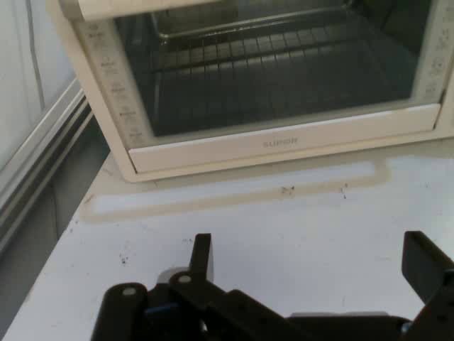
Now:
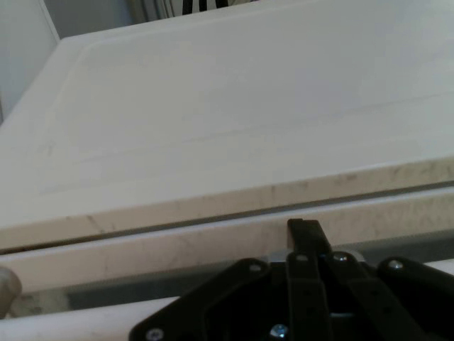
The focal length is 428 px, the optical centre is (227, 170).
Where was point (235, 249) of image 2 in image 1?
out of view
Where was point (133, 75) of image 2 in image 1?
out of view
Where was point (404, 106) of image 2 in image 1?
out of view
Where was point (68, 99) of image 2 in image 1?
out of view
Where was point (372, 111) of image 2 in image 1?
out of view
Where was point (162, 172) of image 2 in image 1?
out of view
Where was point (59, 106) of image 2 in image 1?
out of view
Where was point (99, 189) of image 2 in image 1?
out of view
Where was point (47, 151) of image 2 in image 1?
out of view
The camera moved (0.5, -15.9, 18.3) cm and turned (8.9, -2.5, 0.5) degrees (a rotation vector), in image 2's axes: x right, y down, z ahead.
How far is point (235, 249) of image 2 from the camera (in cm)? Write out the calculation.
Same point in image 1: out of view, so can't triangulate
Depth: about 23.4 cm
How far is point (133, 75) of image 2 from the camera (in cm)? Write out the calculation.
Same point in image 1: out of view, so can't triangulate
Depth: about 37.1 cm
